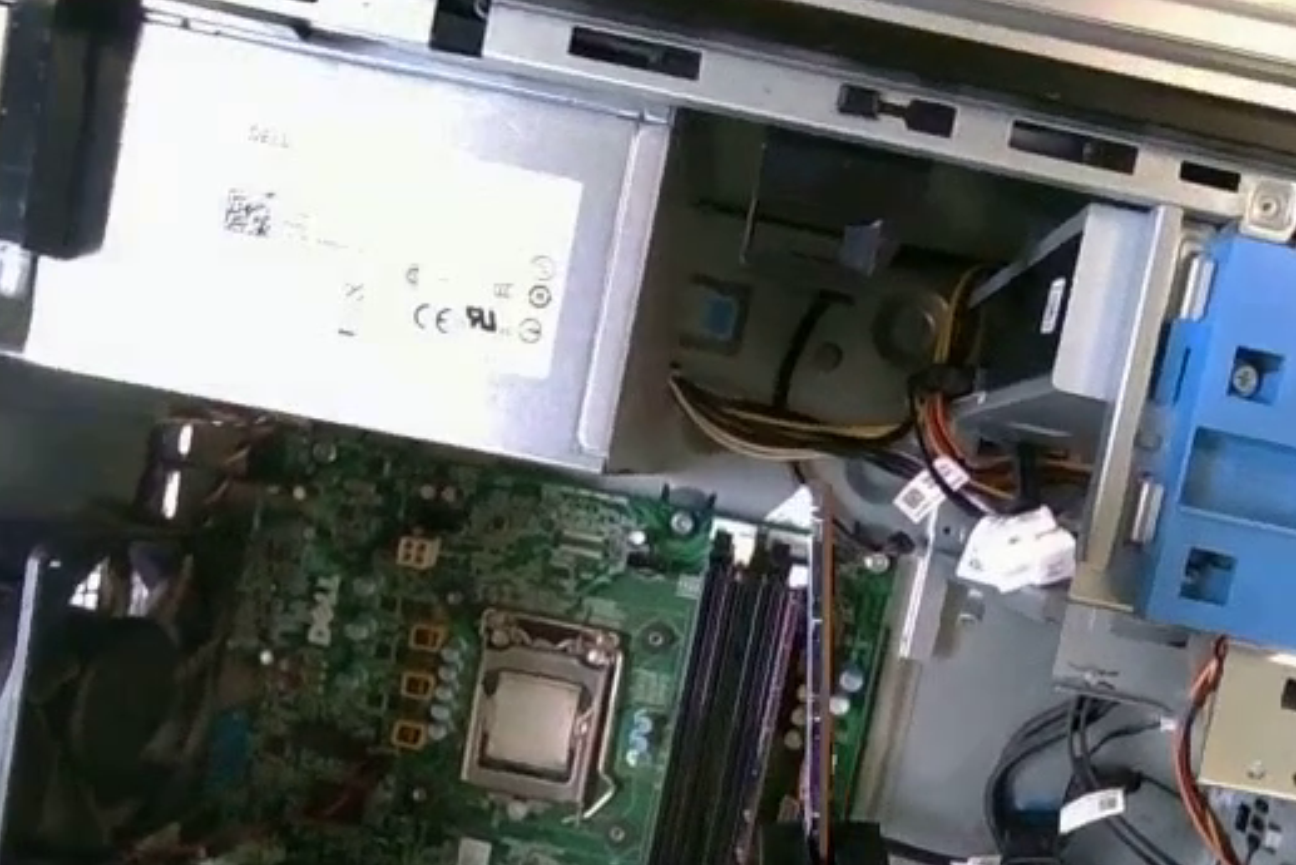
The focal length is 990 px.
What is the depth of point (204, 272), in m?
0.213
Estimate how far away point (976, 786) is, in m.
0.388
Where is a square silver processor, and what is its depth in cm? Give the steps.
Pixel: (547, 670)
Edge pixels: (534, 799), (559, 623)
Size in pixels = √((559 − 534)² + (799 − 623)²) = 178 px
Physical size ≈ 6.6 cm
Distance from the camera = focal length × physical size ÷ size in pixels = 990 × 6.6 ÷ 178 = 36.7 cm
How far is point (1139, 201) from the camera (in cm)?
20.9
